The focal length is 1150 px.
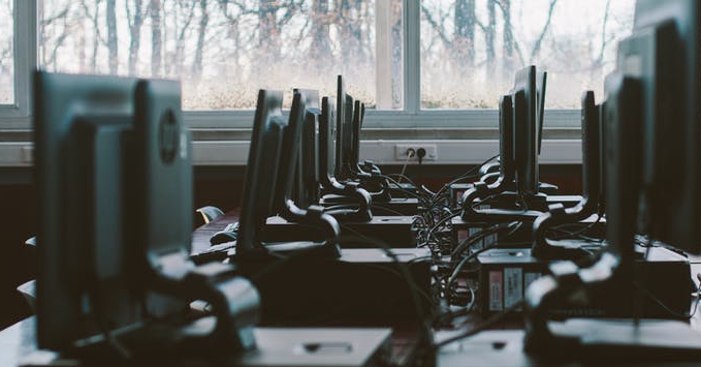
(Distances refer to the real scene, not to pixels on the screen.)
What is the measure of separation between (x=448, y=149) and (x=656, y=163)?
13.3 ft

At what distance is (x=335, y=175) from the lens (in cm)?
386

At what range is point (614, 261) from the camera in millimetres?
1546

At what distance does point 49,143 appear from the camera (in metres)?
1.39

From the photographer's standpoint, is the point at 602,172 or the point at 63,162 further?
the point at 602,172

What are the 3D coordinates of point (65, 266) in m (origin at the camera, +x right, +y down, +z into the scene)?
(-0.35, 0.10, 1.44)

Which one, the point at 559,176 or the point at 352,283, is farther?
the point at 559,176

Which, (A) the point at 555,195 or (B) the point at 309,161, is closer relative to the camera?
(B) the point at 309,161

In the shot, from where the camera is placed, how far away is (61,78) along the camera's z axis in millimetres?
1418

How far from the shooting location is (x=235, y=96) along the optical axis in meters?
5.78

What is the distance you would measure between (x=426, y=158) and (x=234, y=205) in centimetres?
98

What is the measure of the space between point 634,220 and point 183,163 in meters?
0.63

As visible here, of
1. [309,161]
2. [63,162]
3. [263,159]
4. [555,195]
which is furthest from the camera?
[555,195]

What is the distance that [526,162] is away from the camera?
3.03m

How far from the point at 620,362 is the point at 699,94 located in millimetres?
345

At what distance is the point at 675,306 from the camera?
7.71 feet

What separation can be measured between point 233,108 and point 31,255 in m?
1.29

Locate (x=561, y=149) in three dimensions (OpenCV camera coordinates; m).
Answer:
(1.01, -0.16, 5.47)

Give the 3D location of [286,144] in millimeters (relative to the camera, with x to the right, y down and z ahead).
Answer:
(-137, -84, 2505)

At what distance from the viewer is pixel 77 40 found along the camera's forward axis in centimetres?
579

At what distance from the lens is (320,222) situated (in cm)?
270

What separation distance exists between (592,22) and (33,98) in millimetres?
4605

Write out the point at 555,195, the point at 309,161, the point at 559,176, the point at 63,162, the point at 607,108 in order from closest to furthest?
1. the point at 63,162
2. the point at 607,108
3. the point at 309,161
4. the point at 555,195
5. the point at 559,176
